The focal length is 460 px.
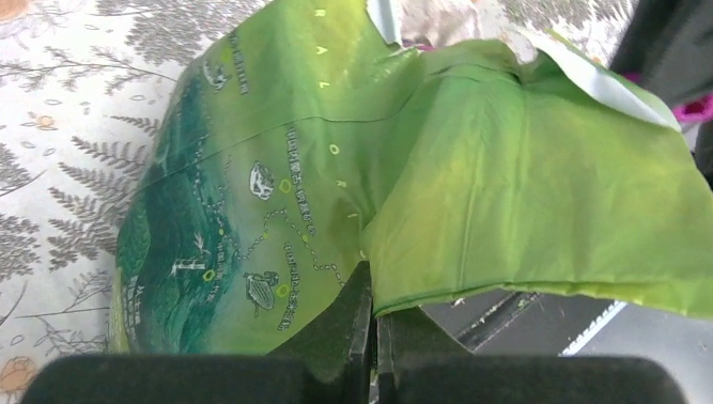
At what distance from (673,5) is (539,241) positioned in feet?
0.558

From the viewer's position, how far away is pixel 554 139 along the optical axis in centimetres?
11.4

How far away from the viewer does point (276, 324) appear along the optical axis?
0.156 m

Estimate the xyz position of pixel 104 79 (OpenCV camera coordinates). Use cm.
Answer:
(-17.8, -8.7, 33.6)

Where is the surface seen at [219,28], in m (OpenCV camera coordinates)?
(-0.109, -0.139, 0.376)

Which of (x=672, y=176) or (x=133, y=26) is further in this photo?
(x=133, y=26)

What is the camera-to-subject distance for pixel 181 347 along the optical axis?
0.181 metres

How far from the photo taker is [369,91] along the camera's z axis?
166 mm

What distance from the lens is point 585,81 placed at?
0.118m

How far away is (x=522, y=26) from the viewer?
500 mm

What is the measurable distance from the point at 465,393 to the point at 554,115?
0.104m

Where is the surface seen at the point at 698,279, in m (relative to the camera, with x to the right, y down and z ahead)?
(0.074, 0.017, 0.094)

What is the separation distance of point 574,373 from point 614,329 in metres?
0.504

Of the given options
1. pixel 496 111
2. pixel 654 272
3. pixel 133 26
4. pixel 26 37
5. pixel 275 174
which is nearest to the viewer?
pixel 654 272

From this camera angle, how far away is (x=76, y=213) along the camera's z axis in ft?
1.024

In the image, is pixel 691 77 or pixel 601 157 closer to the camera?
pixel 601 157

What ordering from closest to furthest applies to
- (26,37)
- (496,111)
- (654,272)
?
(654,272)
(496,111)
(26,37)

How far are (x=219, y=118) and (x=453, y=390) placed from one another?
0.160 m

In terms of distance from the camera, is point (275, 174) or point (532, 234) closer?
point (532, 234)

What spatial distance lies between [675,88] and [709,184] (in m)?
0.285

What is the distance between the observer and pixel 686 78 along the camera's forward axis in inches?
7.38

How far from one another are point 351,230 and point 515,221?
0.062m

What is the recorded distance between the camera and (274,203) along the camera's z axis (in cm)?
16.1
